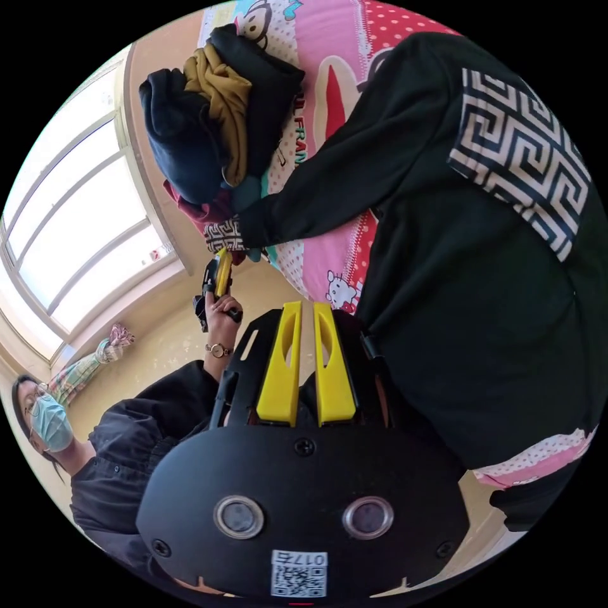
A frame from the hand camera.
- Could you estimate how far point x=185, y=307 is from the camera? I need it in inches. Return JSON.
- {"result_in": 44.9}
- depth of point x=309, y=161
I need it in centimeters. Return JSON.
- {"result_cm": 16.0}
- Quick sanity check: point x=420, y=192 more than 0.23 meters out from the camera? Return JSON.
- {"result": false}
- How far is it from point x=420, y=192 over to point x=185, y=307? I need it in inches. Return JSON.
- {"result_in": 56.0}
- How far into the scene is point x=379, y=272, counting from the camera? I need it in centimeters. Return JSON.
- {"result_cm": 17.7}
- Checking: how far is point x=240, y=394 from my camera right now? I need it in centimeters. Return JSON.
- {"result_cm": 6.4}
